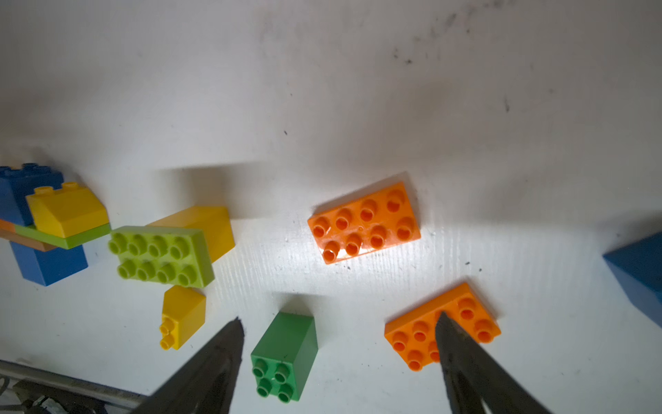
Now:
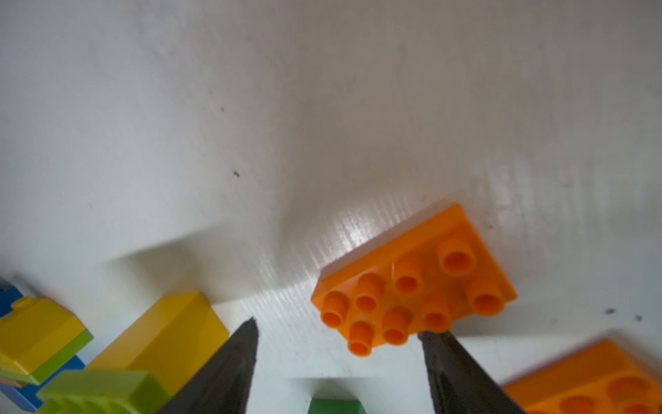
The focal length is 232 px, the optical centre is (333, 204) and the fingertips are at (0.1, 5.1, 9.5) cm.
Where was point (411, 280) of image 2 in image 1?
[369, 213]
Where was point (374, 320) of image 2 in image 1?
[342, 240]
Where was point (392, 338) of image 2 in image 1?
[350, 250]
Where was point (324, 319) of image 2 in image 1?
[313, 232]
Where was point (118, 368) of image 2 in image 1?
[175, 226]
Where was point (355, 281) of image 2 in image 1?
[336, 212]
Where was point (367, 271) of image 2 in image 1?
[345, 207]
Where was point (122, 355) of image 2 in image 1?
[175, 222]
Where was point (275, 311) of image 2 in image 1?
[277, 231]
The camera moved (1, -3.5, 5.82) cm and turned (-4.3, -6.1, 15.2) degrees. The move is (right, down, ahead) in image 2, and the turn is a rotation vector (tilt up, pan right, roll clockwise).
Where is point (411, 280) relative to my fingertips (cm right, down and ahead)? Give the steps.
In image 1: (369, 213)
Lens distortion: small
Without the rotation = (369, 213) rotated by (4.3, 6.1, -15.2) degrees = (393, 182)
Disparity in y = 182 - 280 = -98 px
Pixels from centre = 182 - 204 = -22 px
Depth = (focal length * move down - pixels from centre * move ahead) / disparity = (232 * (-3.5) - (-22) * 5.82) / (-98) = (-812 - (-128.04)) / (-98) = -683.96 / (-98) = 7.0 cm
Right of the camera: about 2.3 cm
Down from the camera: about 2.1 cm
From the fingertips = (right, down, depth) - fingertips = (2.3, 2.1, 7.0) - (0.1, 5.1, 9.5) = (2.2, -3.0, -2.5) cm
Between the fingers? no
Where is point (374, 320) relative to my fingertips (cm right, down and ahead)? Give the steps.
In image 1: (342, 240)
Lens distortion: small
Without the rotation = (342, 240) rotated by (4.3, 6.1, -15.2) degrees = (373, 216)
Disparity in y = 216 - 320 = -104 px
Pixels from centre = 216 - 204 = 12 px
Depth = (focal length * move down - pixels from centre * move ahead) / disparity = (232 * (-3.5) - 12 * 5.82) / (-104) = (-812 - 69.84) / (-104) = -881.84 / (-104) = 8.5 cm
Right of the camera: about 1.5 cm
Down from the camera: about 4.0 cm
From the fingertips = (right, down, depth) - fingertips = (1.5, 4.0, 8.5) - (0.1, 5.1, 9.5) = (1.4, -1.1, -1.0) cm
Between the fingers? maybe
